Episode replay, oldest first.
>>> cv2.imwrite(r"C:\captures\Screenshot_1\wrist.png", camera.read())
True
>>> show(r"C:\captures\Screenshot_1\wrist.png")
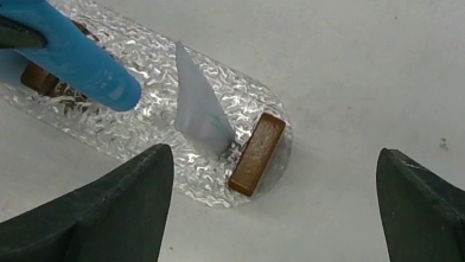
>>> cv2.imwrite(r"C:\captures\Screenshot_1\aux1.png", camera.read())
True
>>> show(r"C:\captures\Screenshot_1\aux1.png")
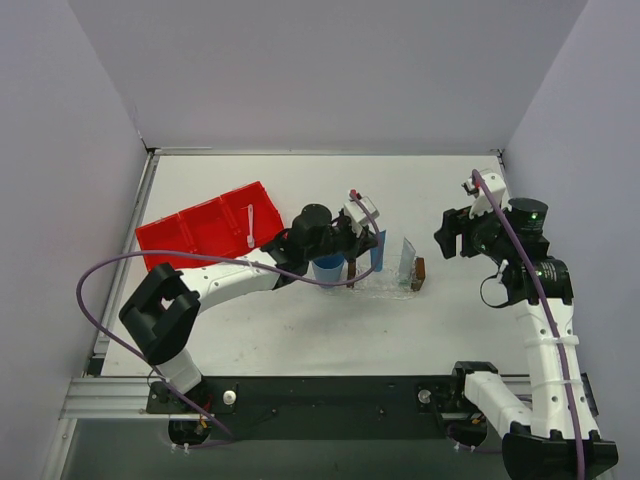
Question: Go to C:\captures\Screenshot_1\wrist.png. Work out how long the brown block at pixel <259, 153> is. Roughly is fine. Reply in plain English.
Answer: Around 6 cm, longest side.

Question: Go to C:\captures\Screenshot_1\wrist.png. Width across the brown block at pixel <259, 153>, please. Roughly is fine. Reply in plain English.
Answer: 2 cm, roughly.

